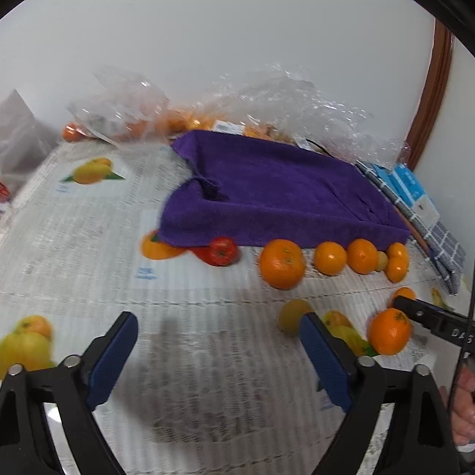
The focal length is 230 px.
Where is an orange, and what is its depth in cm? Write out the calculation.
Position in the image: (282, 262)
Edge pixels: (282, 239), (282, 289)
Apparent size = 289 - 239 = 50 px
True size ~ 4.0 cm
Distance = focal length * true size / apparent size = 230 * 4.0 / 50 = 18.4 cm
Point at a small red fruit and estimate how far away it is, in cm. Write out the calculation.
Position in the image: (223, 251)
Edge pixels: (208, 251), (238, 251)
Apparent size = 238 - 208 = 30 px
True size ~ 2.5 cm
Distance = focal length * true size / apparent size = 230 * 2.5 / 30 = 19.2 cm
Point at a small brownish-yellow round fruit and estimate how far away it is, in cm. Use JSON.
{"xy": [292, 312], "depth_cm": 15.3}
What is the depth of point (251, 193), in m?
0.270
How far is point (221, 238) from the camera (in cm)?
19.0
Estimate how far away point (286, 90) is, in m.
0.393
